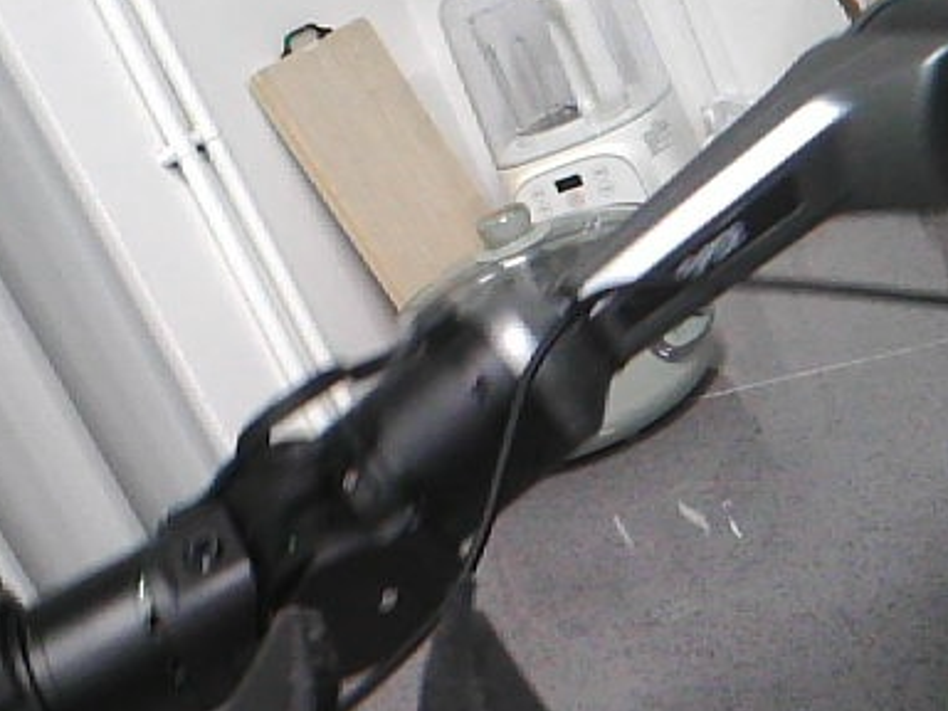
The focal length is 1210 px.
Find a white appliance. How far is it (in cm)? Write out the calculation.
Location: (576, 77)
Opposite edges: (478, 115), (653, 41)
Apparent size = √((653 − 478)² + (115 − 41)²) = 190 px
Actual size ≈ 20.4 cm
Depth = focal length × actual size / apparent size = 1210 × 20.4 / 190 = 129.9 cm
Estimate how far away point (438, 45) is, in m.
1.543
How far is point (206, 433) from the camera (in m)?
1.030
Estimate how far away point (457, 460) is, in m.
0.350
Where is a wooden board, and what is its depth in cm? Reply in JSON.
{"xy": [366, 144], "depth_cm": 130.1}
